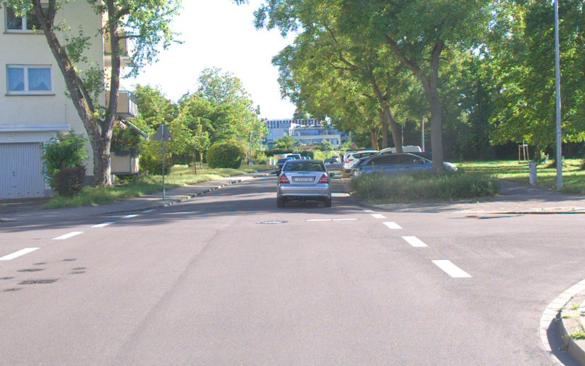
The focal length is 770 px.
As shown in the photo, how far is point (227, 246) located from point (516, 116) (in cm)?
4450

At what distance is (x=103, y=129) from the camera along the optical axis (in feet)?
117

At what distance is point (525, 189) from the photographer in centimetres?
2687

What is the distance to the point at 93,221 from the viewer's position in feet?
69.2

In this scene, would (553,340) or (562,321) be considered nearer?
(553,340)

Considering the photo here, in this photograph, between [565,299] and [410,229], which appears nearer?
[565,299]

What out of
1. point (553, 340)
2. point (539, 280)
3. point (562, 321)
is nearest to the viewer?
point (553, 340)

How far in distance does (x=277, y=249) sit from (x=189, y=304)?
185 inches

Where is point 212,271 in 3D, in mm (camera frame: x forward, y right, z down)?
(10538, -1087, 1147)

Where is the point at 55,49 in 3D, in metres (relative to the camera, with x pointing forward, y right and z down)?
(32.48, -9.94, -5.34)

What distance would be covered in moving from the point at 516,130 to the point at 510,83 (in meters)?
6.53

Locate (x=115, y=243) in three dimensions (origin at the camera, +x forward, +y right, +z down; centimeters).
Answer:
(1459, -331, 108)

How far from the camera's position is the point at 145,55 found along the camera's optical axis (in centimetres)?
3532

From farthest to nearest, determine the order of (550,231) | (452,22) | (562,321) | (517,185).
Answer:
1. (517,185)
2. (452,22)
3. (550,231)
4. (562,321)

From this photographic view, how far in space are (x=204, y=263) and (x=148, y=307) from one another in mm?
3223

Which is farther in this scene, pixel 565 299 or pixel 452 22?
pixel 452 22

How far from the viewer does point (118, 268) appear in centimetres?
1121

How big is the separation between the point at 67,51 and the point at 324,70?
13972 millimetres

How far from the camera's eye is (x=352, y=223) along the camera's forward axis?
17307 millimetres

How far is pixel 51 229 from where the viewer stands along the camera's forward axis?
18696 mm

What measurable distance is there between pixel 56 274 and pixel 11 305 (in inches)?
95.0

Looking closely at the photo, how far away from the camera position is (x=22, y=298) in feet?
29.9

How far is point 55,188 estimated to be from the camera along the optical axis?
94.4 feet
